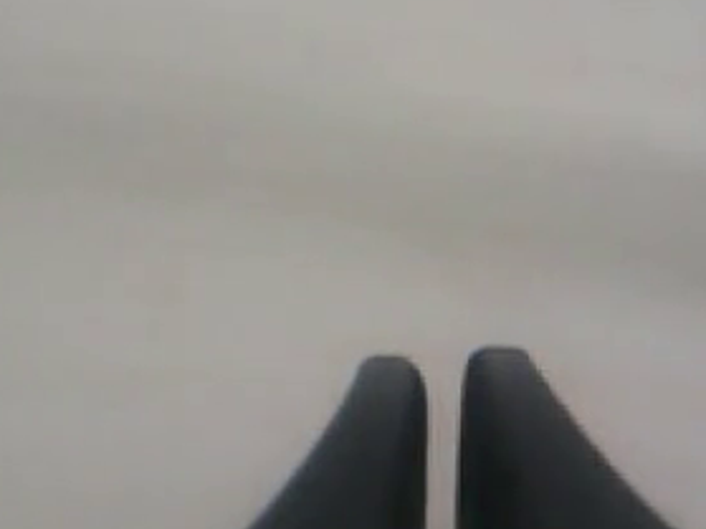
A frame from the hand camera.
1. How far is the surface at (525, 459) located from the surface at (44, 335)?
11.8 inches.
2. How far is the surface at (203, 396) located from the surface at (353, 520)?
10.9 inches.
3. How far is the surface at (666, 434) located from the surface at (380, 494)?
10.9 inches.
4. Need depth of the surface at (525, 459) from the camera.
3.7 inches.
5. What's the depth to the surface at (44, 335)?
14.8 inches.
